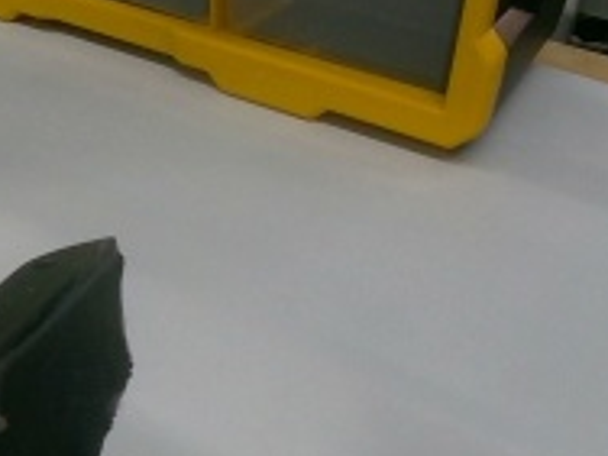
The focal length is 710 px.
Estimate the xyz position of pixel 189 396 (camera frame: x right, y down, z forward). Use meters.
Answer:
(-0.031, 0.047, 0.195)

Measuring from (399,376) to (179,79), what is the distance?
205 millimetres

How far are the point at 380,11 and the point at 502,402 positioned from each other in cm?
17.1

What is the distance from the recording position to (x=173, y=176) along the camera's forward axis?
0.922 feet

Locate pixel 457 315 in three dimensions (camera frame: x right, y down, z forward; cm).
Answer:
(5.0, 2.8, 22.6)

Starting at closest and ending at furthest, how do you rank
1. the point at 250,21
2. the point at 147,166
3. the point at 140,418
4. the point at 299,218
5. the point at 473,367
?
the point at 140,418 → the point at 473,367 → the point at 299,218 → the point at 147,166 → the point at 250,21

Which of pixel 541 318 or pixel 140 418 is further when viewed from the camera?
pixel 541 318

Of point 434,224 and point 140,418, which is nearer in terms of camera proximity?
point 140,418

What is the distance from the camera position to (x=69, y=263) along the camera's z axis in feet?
0.291

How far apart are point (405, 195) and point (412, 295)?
0.195 feet

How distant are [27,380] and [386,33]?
9.96 inches

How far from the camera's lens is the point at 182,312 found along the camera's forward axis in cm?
22.1

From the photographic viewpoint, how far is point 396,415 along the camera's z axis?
193 mm

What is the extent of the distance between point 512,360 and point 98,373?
15.4cm

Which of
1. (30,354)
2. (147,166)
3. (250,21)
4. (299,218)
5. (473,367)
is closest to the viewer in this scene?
(30,354)

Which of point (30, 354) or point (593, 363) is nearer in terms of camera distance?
point (30, 354)

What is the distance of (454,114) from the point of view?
11.26 inches

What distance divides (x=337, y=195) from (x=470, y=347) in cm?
8.8

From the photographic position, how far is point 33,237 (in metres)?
0.246

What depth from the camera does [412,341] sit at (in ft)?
0.708

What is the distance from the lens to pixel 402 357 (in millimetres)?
210

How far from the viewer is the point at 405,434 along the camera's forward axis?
18.8 centimetres

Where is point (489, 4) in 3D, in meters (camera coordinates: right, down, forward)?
(0.070, -0.084, 0.262)
